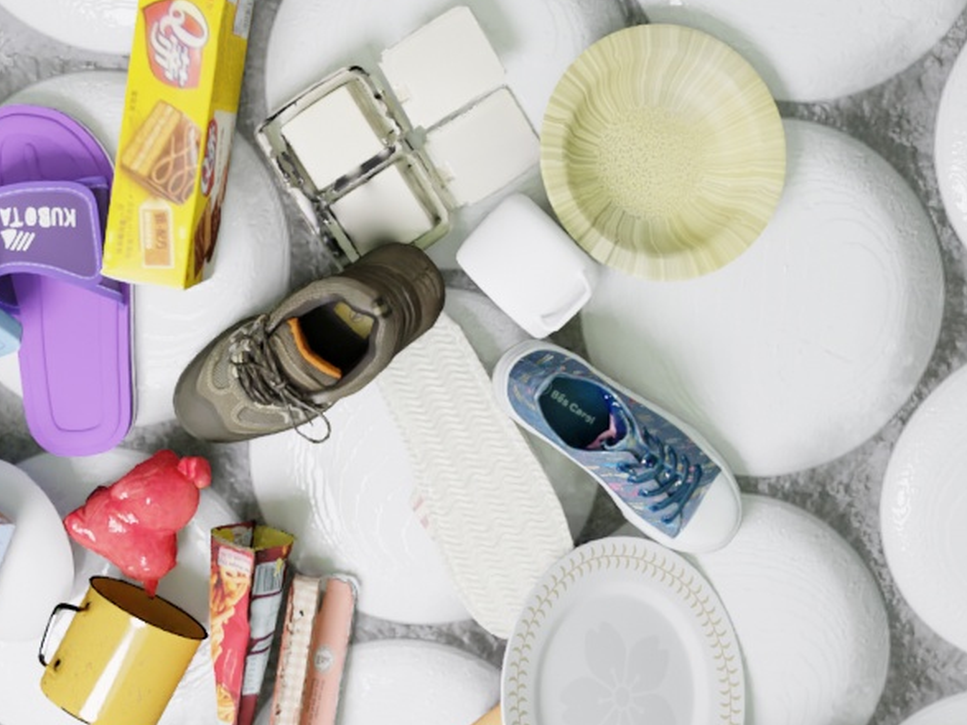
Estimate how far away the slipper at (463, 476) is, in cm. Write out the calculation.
Opposite edges: (405, 348), (533, 592)
Actual size across the view: about 21.3 cm
Size in the image = sqrt((533 - 405)^2 + (592 - 348)^2) = 276 px
Focal length: about 1510 px
Depth = focal length * actual size / size in the image = 1510 * 21.3 / 276 = 116.5 cm
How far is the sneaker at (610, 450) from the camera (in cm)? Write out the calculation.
Opposite edges: (514, 348), (732, 537)
Actual size across the view: about 21.5 cm
Size in the image = sqrt((732 - 514)^2 + (537 - 348)^2) = 289 px
Depth = focal length * actual size / size in the image = 1510 * 21.5 / 289 = 112.3 cm
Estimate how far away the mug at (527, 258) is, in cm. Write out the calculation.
Opposite edges: (480, 221), (575, 316)
Actual size across the view: about 9.8 cm
Size in the image = sqrt((575 - 480)^2 + (316 - 221)^2) = 134 px
Depth = focal length * actual size / size in the image = 1510 * 9.8 / 134 = 110.4 cm
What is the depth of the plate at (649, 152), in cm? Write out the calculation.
Opposite edges: (663, 24), (663, 281)
Actual size across the view: about 18.8 cm
Size in the image = 281 - 24 = 257 px
Depth = focal length * actual size / size in the image = 1510 * 18.8 / 257 = 110.5 cm
